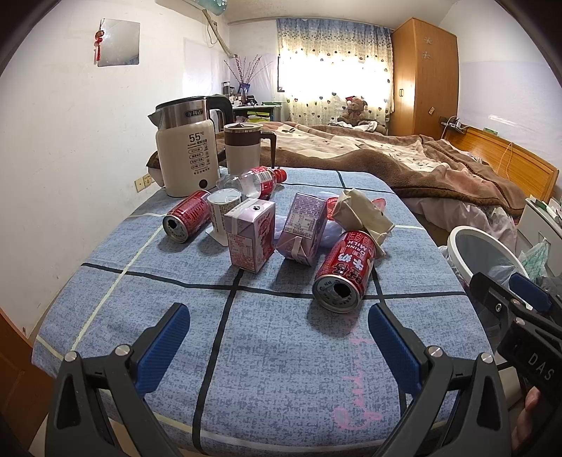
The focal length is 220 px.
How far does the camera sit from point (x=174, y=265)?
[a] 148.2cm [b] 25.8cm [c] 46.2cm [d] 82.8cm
[b]
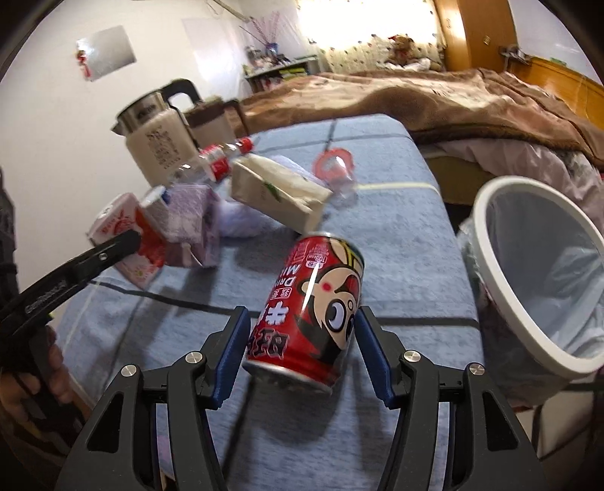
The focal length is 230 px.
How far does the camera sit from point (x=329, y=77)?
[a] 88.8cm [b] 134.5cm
[b]
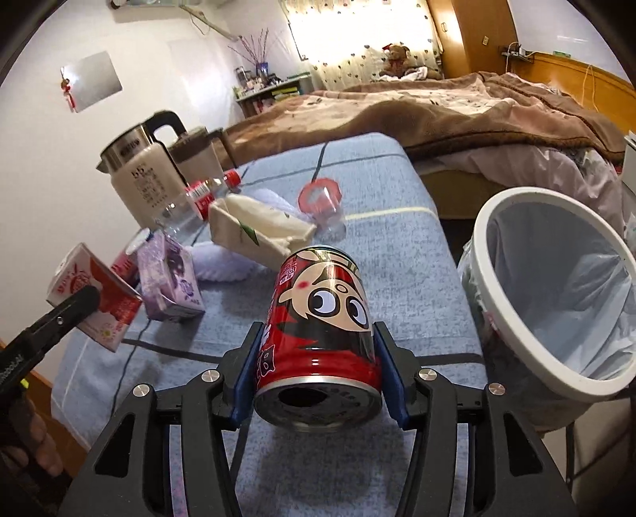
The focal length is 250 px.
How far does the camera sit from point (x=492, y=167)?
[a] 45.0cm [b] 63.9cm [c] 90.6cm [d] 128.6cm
[a]
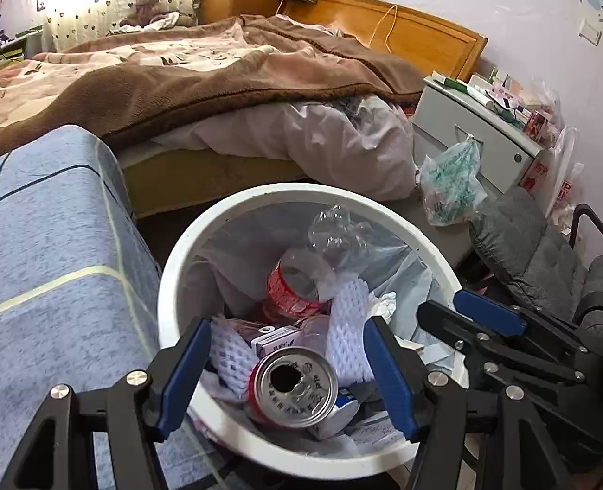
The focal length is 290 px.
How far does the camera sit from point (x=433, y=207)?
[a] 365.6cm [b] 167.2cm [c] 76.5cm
[c]
